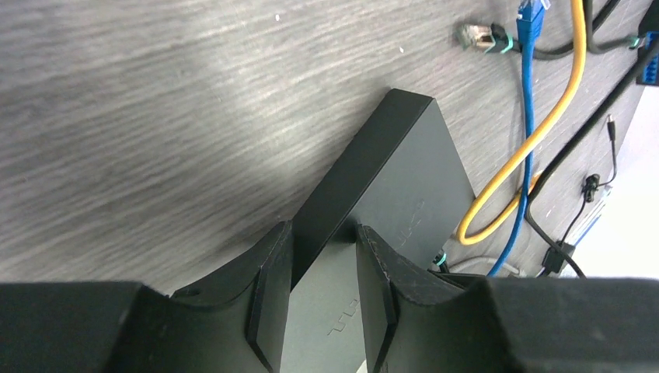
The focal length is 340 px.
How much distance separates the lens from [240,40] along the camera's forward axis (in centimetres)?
11.2

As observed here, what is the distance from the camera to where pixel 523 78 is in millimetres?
239

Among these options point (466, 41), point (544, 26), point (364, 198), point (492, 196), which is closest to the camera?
point (364, 198)

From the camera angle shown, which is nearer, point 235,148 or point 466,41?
point 235,148

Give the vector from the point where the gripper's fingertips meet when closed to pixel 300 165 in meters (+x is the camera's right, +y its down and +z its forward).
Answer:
(-0.010, -0.028, 0.000)

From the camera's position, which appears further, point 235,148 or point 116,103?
point 235,148

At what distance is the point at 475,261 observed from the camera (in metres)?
0.336

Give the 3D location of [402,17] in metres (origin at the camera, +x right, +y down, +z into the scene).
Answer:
(0.033, -0.078, 0.154)

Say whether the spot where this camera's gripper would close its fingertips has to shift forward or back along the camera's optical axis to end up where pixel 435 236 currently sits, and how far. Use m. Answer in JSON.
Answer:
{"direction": "forward", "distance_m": 0.053}

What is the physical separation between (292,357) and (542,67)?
11.15 inches

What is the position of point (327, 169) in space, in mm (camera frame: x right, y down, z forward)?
(-1, -9, 161)

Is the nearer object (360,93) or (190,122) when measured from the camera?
(190,122)

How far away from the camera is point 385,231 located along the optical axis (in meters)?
0.166

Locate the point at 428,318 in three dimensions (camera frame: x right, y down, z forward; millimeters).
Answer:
(14, 18, 47)

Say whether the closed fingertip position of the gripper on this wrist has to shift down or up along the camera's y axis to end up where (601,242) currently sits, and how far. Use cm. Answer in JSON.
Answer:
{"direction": "down", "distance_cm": 11.1}

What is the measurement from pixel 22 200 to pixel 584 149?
0.557m

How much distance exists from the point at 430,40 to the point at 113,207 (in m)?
0.160

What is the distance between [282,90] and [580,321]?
118 millimetres

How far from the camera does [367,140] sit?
158 mm

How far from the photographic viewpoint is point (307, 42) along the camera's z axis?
12.8 cm

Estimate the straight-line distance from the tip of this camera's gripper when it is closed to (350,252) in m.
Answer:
0.018

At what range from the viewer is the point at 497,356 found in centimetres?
3.1

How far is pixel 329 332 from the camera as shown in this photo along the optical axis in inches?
6.62

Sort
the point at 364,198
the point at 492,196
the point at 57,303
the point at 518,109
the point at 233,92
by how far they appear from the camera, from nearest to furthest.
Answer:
the point at 57,303 < the point at 233,92 < the point at 364,198 < the point at 518,109 < the point at 492,196

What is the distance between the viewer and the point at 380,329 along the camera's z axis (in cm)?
7.5

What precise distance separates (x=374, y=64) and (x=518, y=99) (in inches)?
6.69

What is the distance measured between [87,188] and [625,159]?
2.787 feet
